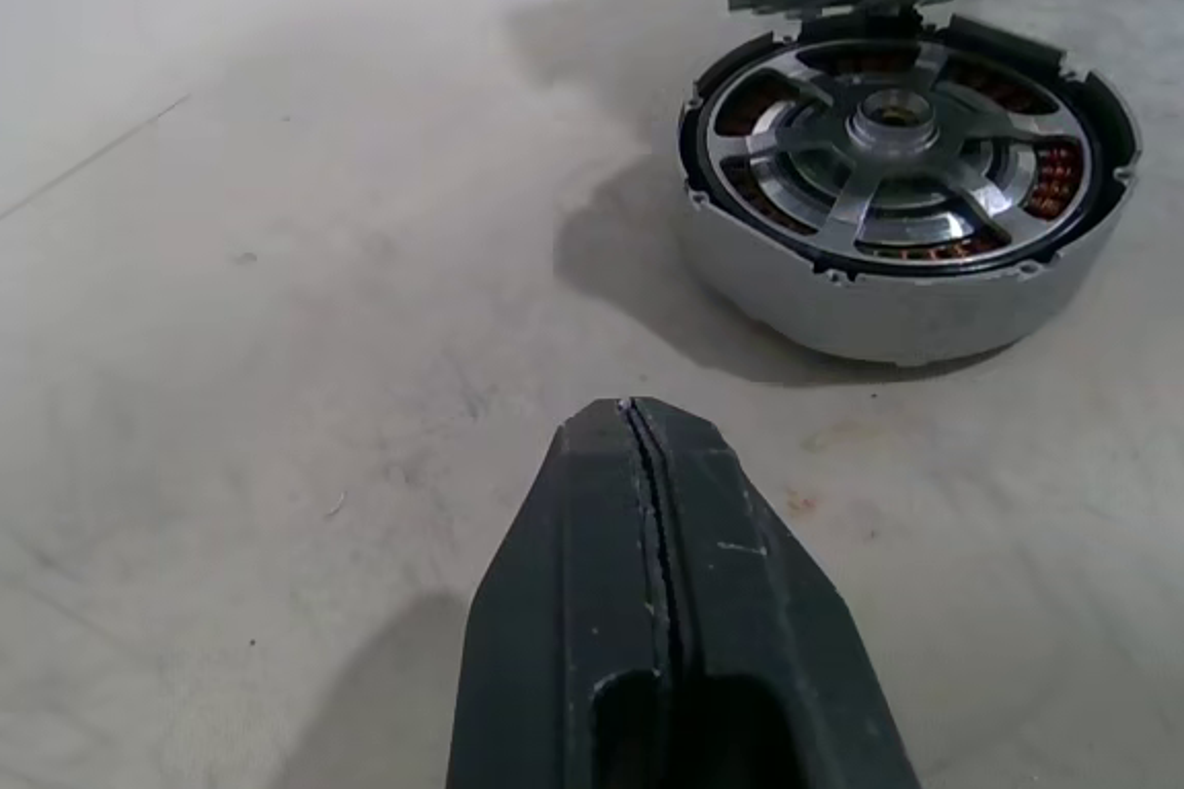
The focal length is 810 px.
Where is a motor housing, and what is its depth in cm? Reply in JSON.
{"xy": [862, 278], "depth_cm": 14.9}
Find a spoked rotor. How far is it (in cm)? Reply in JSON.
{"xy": [878, 148], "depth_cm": 16.8}
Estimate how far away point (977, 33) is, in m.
0.18
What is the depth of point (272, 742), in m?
0.14
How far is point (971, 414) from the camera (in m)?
0.16
